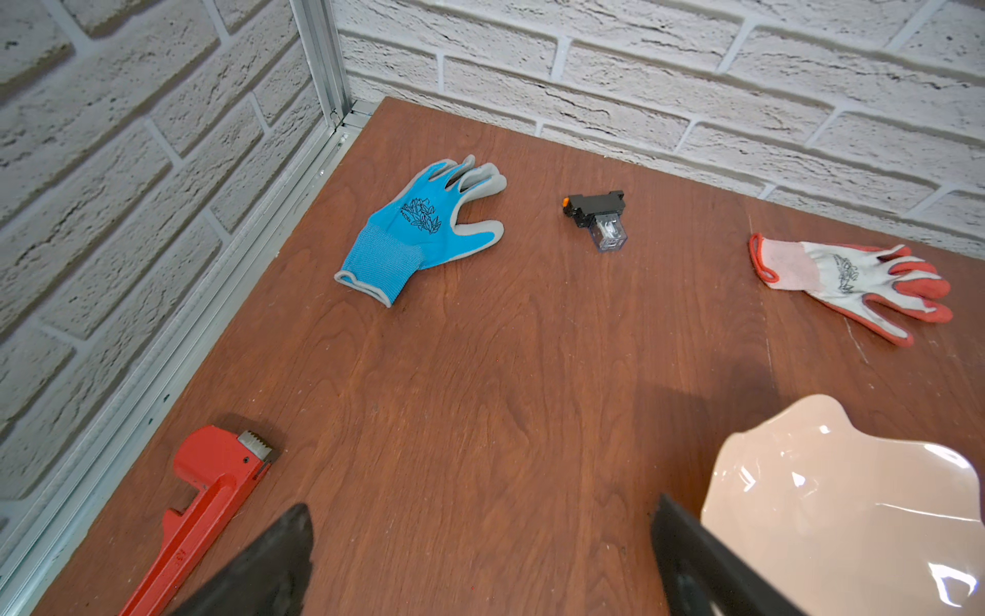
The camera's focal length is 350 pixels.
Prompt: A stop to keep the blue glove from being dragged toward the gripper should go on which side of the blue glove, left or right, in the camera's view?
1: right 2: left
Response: 1

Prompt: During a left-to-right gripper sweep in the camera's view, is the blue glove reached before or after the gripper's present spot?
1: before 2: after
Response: 1

